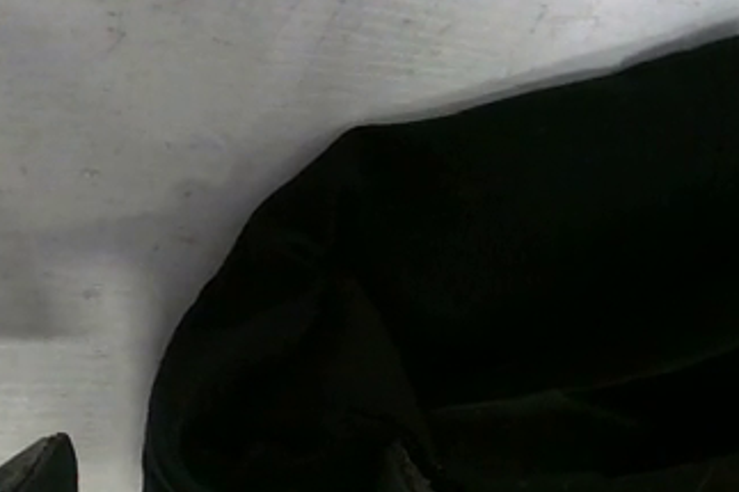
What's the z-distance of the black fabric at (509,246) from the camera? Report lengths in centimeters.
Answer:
The range from the camera to the black fabric at (509,246) is 17.4 cm.
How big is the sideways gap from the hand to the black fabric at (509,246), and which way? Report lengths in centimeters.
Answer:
The lateral shift required before the jaws line up with the black fabric at (509,246) is 5.3 cm right.
